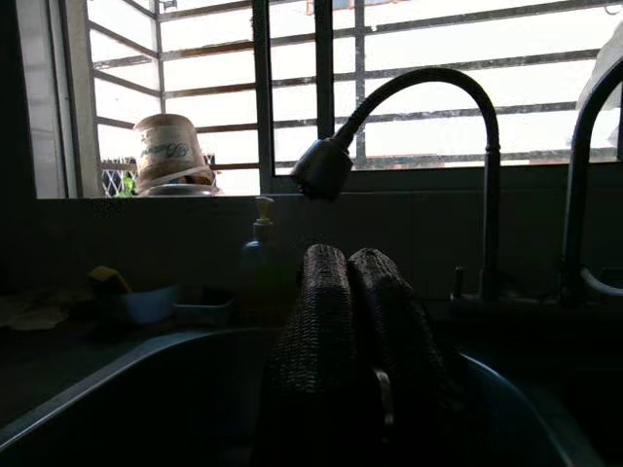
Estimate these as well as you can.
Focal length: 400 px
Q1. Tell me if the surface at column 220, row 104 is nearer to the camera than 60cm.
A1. no

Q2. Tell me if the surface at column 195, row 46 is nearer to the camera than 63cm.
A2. no

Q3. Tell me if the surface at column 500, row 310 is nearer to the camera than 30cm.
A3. no

